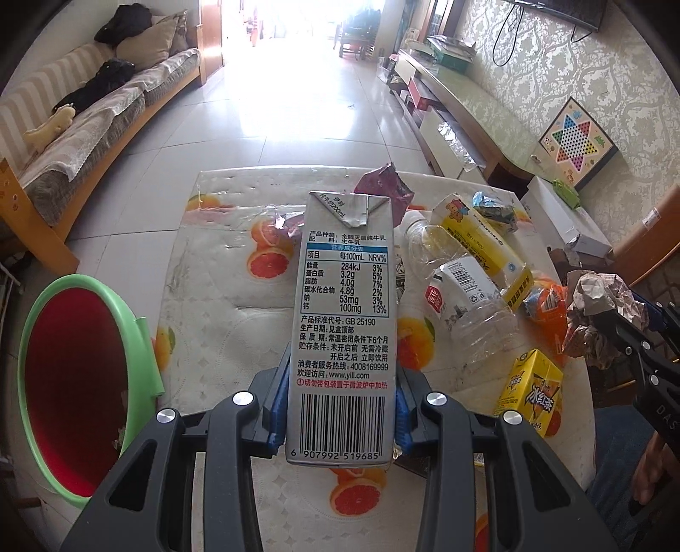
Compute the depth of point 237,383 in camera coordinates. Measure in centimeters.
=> Around 19.6 cm.
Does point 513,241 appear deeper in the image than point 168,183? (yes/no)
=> No.
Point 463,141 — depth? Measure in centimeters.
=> Around 79.8 cm.
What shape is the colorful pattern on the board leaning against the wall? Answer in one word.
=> Star
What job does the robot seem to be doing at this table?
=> Clearing up trash
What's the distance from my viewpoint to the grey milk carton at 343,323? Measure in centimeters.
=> Around 9.1 cm.
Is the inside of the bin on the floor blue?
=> No, it's red
